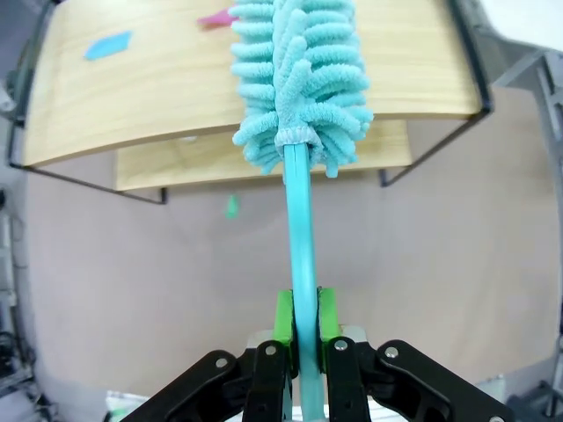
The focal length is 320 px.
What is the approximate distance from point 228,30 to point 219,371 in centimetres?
22.9

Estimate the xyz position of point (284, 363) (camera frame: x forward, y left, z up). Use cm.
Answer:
(10.1, 0.0, -5.0)

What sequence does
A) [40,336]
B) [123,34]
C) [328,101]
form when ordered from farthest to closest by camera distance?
[40,336]
[123,34]
[328,101]

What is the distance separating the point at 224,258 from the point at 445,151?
446 millimetres

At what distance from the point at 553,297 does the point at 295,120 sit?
71.5 centimetres

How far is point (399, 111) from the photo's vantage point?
0.201 m

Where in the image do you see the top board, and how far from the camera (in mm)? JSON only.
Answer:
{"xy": [168, 98], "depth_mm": 216}

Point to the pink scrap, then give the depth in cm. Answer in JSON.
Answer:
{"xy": [215, 16], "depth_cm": 21.5}

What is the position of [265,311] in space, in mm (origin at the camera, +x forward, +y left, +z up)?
(539, 35, -165)

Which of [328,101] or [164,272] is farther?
[164,272]

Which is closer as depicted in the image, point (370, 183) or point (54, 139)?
point (54, 139)

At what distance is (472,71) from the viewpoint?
0.197 meters

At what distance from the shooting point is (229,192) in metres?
0.556

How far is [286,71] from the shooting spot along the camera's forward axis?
0.392 ft

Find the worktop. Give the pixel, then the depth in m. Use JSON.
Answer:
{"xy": [133, 291], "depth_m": 0.559}

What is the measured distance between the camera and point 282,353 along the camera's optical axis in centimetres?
10.5

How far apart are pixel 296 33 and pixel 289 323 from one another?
4.68 inches

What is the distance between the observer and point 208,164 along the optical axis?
39.5cm

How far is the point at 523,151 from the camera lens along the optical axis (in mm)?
520

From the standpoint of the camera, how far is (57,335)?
571 mm
